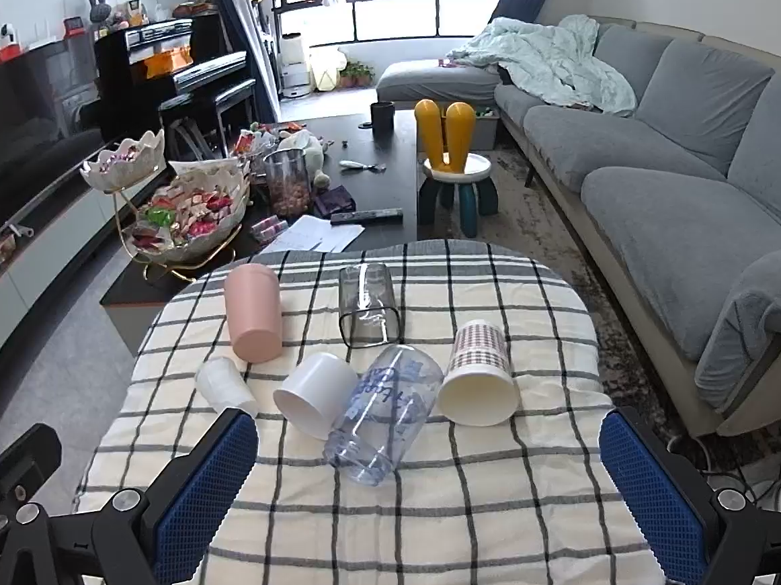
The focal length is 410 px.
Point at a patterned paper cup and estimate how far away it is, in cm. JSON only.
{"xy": [478, 375], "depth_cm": 34.4}
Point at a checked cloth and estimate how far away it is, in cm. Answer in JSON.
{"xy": [422, 536], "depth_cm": 29.7}
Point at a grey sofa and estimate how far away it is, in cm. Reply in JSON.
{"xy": [724, 167], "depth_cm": 118.1}
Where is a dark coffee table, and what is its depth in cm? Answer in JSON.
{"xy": [382, 147], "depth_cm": 127.0}
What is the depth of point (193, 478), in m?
0.07
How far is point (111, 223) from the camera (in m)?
1.57
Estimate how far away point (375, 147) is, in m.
1.27
